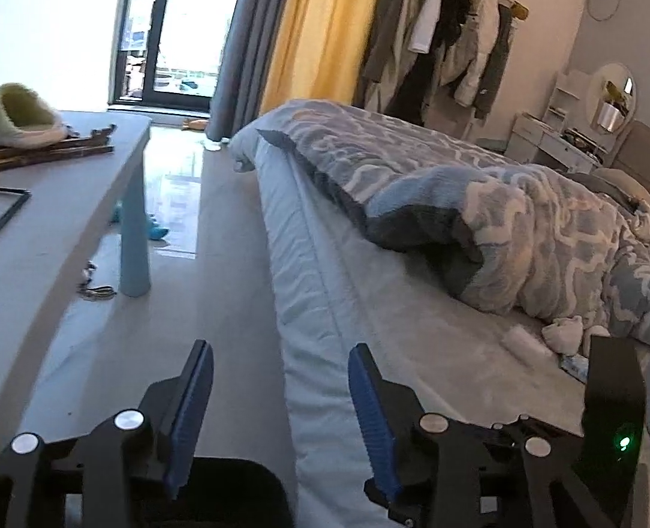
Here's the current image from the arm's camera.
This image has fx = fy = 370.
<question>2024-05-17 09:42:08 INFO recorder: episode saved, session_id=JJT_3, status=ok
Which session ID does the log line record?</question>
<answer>The session ID is JJT_3.</answer>
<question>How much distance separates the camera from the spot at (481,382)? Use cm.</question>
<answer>Around 34.5 centimetres.</answer>
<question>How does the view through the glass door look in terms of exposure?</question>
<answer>Very bright and overexposed.</answer>
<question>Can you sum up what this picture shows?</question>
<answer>A bedroom with an unmade bed, a table on the left, curtains by a glass door and clothes hanging at the back, seen past black gripper jaws in the foreground.</answer>
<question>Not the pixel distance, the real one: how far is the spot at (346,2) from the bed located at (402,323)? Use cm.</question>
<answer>~174.3 centimetres</answer>
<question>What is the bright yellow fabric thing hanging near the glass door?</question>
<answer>It is a curtain.</answer>
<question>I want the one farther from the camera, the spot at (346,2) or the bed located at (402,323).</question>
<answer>It's the spot at (346,2).</answer>
